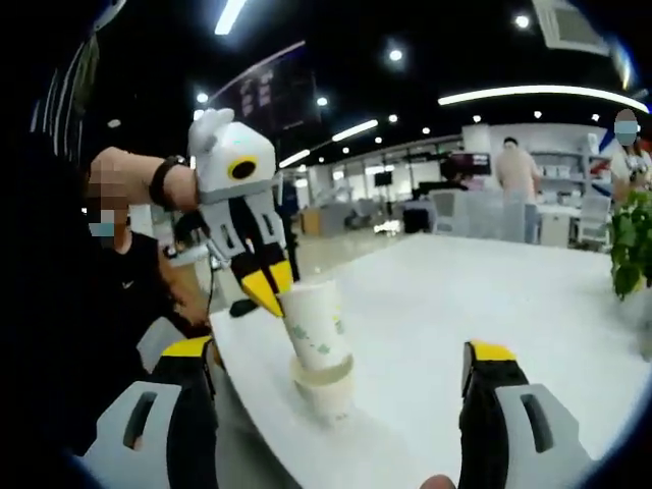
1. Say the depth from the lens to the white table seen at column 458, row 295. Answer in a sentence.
The range from the camera to the white table seen at column 458, row 295 is 0.51 metres.
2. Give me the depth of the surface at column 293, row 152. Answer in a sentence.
The surface at column 293, row 152 appears at a camera distance of 5.42 metres.
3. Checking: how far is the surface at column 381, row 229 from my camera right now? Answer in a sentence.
The camera depth at the surface at column 381, row 229 is 5.21 metres.
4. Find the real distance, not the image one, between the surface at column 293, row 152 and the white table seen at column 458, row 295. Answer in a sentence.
The real-world distance between the surface at column 293, row 152 and the white table seen at column 458, row 295 is approximately 5.82 metres.
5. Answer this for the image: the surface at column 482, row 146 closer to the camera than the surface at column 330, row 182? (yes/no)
Yes.
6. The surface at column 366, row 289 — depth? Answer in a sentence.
Along the camera's viewing axis, the surface at column 366, row 289 is 0.65 metres out.
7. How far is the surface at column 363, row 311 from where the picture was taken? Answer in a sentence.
The estimated depth of the surface at column 363, row 311 from the camera is 0.53 metres.
